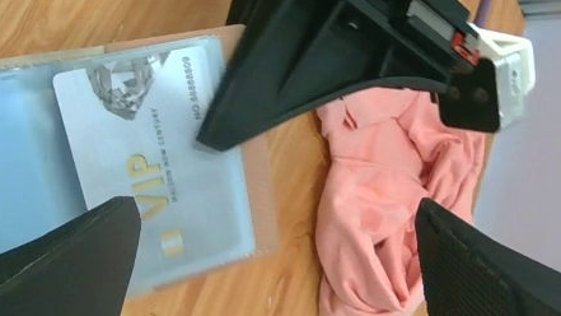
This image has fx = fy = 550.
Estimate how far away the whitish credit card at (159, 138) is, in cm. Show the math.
Physical span ≈ 9.2 cm
Edge pixels: (136, 50), (196, 274)
Apparent span = √((196 - 136)² + (274 - 50)²) = 232 px
Distance = focal length × physical span / apparent span = 550 × 9.2 / 232 = 21.8 cm
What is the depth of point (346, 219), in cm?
47.2
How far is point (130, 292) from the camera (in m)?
0.211
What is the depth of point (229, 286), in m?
0.426
